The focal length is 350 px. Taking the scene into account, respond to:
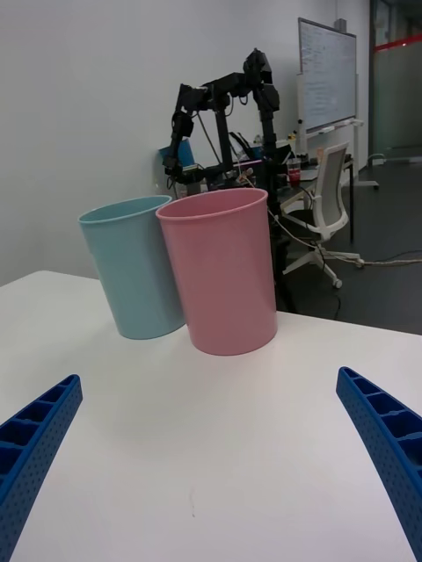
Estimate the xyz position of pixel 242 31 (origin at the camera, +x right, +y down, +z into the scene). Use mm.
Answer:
(280, -2040, 2747)

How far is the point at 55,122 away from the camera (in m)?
1.626

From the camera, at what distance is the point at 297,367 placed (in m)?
0.478

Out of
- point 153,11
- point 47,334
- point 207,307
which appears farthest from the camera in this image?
point 153,11

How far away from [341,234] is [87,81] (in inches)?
99.70

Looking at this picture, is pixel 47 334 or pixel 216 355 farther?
pixel 47 334

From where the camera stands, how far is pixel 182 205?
56.3 centimetres

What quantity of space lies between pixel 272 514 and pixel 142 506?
12.5cm

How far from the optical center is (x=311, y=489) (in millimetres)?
319

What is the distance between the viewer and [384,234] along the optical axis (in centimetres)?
312.3

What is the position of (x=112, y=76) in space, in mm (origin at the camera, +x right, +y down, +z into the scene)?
(-515, -1121, 1846)

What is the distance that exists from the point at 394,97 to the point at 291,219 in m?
5.155

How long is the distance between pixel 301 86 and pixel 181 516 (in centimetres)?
345.3

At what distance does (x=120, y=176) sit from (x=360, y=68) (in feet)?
17.370

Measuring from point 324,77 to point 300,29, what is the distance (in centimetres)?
65.0

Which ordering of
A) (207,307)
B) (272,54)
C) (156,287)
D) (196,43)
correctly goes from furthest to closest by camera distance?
1. (272,54)
2. (196,43)
3. (156,287)
4. (207,307)

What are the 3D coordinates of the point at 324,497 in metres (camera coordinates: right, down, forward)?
(0.107, 0.195, 0.311)

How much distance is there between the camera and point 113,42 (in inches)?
72.09

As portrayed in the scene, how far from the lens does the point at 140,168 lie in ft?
6.771

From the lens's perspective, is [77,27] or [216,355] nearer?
[216,355]

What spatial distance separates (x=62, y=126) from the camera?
1657mm

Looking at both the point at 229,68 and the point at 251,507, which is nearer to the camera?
the point at 251,507

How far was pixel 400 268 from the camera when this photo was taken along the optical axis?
2477 millimetres
